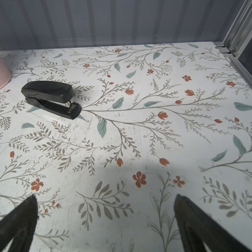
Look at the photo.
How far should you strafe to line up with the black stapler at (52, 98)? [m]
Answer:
My estimate is 0.090 meters left.
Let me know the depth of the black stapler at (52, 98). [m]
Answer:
Maybe 0.225 meters.
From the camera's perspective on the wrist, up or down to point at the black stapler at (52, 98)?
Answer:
Needs to go up.
